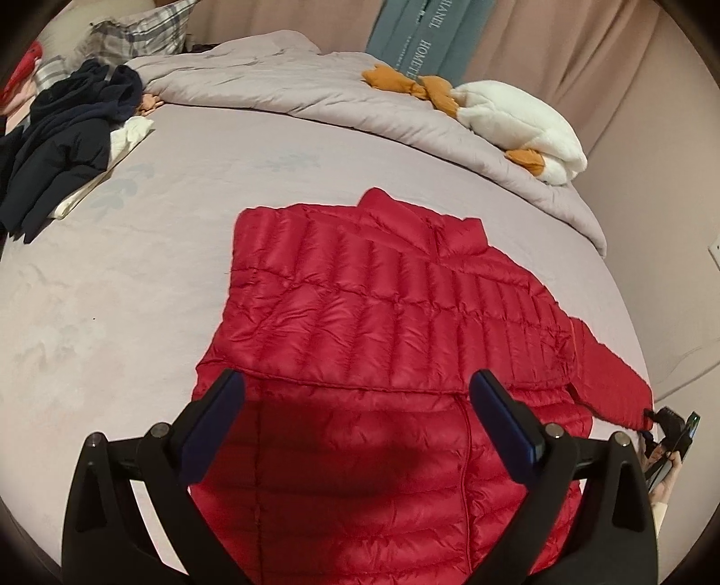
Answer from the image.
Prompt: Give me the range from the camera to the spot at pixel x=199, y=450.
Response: 6.6 cm from the camera.

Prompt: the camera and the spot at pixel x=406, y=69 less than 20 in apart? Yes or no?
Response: no

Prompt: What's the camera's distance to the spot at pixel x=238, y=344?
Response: It's roughly 19.3 cm from the lens.

